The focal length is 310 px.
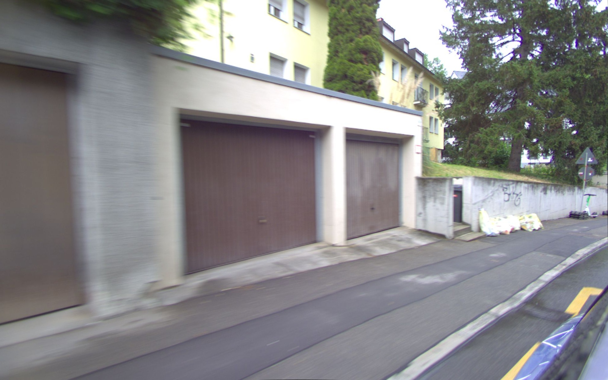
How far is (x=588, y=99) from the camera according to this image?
65.0ft

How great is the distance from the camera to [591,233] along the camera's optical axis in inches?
377

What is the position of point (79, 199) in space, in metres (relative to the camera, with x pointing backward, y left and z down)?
(-3.22, 2.26, 0.13)

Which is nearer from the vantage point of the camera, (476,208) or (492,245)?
(492,245)

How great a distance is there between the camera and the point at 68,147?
3.13 m

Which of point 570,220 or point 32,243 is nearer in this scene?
point 32,243

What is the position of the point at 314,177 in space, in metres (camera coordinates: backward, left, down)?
(-6.13, -0.28, -0.17)

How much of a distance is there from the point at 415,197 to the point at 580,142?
596 inches

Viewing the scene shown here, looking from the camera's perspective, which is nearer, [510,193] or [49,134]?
[49,134]

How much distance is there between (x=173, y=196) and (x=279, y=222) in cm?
201

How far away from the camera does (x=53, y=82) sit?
9.99 feet

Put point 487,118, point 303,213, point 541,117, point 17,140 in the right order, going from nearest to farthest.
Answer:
point 17,140 < point 303,213 < point 541,117 < point 487,118

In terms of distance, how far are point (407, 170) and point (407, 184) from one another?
1.23ft

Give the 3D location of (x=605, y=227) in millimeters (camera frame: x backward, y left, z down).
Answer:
(-11481, -11178, 1436)

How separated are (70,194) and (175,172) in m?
1.31

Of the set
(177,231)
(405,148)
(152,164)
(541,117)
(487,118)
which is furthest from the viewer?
(487,118)

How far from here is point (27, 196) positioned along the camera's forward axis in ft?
9.62

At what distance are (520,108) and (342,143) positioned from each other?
17.7 m

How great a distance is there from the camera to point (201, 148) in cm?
454

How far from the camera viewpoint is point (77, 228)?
3180 millimetres

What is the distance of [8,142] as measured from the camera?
284 centimetres

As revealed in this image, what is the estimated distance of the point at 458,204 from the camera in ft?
29.8

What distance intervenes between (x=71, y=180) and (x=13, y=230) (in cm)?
62
